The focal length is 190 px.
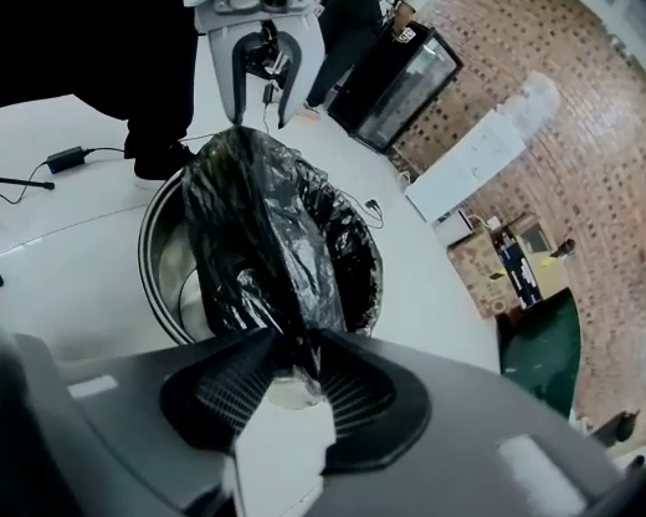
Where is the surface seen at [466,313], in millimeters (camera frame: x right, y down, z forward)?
(918, 366, 1063)

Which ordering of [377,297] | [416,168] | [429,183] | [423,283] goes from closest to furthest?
1. [377,297]
2. [423,283]
3. [429,183]
4. [416,168]

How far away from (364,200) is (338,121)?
1.040 m

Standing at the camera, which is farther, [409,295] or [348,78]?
[348,78]

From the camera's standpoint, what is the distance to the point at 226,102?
0.426 ft

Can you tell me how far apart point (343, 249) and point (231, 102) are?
0.704 ft

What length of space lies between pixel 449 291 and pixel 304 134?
1260 millimetres

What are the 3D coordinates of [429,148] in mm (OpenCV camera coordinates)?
(967, -937, 1405)

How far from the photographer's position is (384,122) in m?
1.317

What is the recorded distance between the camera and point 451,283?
3.609 feet

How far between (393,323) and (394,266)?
0.258 m

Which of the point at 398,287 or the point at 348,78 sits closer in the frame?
the point at 398,287

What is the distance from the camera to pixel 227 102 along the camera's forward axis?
0.130m

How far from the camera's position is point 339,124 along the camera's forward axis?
56.00 inches

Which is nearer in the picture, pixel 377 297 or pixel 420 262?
pixel 377 297

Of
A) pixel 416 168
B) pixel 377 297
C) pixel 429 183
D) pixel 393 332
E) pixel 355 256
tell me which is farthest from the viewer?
pixel 416 168

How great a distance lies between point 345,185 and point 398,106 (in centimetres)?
102.2

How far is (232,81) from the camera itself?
11.5 cm

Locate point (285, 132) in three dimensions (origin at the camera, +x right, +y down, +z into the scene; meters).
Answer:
(-0.192, -0.680, 0.864)

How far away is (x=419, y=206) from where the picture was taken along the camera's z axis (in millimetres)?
1291

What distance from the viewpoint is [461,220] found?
3.887ft

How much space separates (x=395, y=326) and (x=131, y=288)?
0.768 m

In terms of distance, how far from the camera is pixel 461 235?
1222 millimetres
